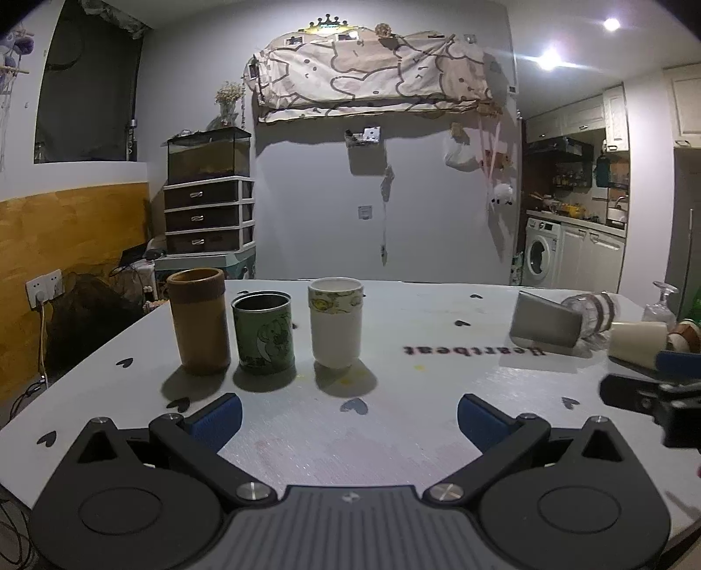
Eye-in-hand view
- If this photo were flipped vertically, which side of the white paper cup @ (626,347) would the brown-sleeved cup @ (196,291) appear on, left or right?
- Left
- If someone pokes the right side of the green cup @ (261,313) from the camera's perspective, does it slide closer or farther with respect to the white paper cup @ (626,347)?
- Farther
- Splitting the photo down the middle, which half would be wrong to throw away if the brown-sleeved cup @ (196,291) is needed, right or left?
- Left
